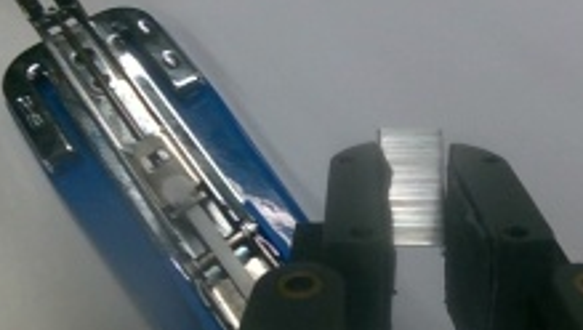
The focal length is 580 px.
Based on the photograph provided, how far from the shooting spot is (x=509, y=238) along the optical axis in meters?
0.07

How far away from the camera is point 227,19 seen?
219 millimetres

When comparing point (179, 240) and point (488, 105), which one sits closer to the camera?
point (179, 240)

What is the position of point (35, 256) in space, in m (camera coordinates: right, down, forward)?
(-0.075, 0.027, 0.180)

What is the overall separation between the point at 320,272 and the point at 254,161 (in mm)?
105

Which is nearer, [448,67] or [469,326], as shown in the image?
[469,326]

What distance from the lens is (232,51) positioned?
211 millimetres

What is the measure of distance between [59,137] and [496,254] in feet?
0.47

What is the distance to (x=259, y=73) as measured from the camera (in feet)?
0.67

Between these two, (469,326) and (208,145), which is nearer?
(469,326)

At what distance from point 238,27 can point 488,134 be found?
3.89 inches

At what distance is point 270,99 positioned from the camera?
19.9 centimetres

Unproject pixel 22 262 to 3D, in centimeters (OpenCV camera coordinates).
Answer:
(-7.8, 2.8, 18.0)

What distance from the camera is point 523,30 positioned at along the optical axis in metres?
0.20

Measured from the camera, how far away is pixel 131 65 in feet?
0.60

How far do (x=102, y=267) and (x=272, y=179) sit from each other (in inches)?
2.19

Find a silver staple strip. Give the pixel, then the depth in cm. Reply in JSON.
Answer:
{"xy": [413, 182], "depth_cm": 9.1}

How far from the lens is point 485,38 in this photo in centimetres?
20.2
